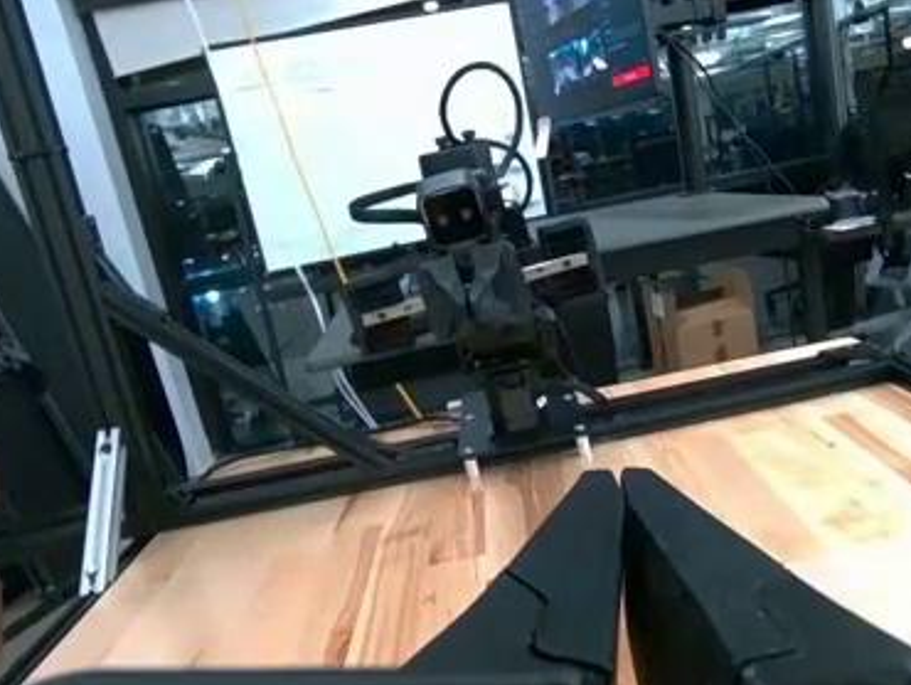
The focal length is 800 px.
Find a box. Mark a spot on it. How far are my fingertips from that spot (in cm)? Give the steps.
Where the fingertips would meet: at (625, 497), depth ≈ 10.9 cm
Box: at (695, 309), depth ≈ 341.3 cm
Ahead = object depth - fingertip depth = 341.3 - 10.9 = 330.4 cm
Right of the fingertips ≈ 62.2 cm
Down from the fingertips ≈ -24.4 cm
Distance = √(ahead² + right² + down²) = √(330.4² + 62.2² + (-24.4)²) = 337.1 cm
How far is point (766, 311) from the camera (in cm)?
351.8
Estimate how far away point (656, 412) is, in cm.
78.1
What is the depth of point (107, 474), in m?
0.699
